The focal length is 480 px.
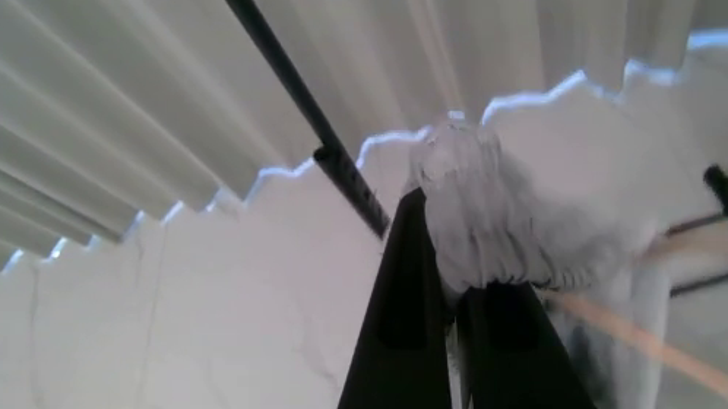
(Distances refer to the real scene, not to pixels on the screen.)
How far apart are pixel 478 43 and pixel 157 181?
1076mm

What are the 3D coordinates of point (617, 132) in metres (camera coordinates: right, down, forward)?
(0.714, -0.203, 1.278)

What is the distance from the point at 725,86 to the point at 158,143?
5.344 ft

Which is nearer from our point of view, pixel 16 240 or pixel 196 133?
pixel 196 133

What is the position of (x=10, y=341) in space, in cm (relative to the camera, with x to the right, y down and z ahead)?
(-120.5, 47.1, 169.1)

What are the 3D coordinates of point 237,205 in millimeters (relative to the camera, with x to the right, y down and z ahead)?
(-426, 4, 1652)

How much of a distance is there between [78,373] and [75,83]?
0.89m

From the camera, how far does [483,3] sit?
3.847 feet

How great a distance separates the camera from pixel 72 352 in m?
1.57

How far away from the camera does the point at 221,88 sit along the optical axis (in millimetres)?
1334

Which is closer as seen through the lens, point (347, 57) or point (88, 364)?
point (347, 57)

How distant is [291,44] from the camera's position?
122.0 cm

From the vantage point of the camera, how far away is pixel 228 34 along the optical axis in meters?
1.18

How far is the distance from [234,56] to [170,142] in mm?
380

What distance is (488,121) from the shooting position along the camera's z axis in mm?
1446

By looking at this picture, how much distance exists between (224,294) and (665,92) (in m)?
1.43

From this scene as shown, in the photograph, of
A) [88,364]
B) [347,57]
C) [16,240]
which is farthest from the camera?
[16,240]

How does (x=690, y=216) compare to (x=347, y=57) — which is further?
(x=347, y=57)

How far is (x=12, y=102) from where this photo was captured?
129.1cm

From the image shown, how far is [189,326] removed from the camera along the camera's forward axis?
1.47 metres

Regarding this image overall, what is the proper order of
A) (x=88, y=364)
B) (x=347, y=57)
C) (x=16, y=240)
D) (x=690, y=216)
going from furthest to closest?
(x=16, y=240)
(x=88, y=364)
(x=347, y=57)
(x=690, y=216)

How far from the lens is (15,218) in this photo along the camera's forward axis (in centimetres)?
168.0

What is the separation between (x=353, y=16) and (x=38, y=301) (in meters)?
1.50
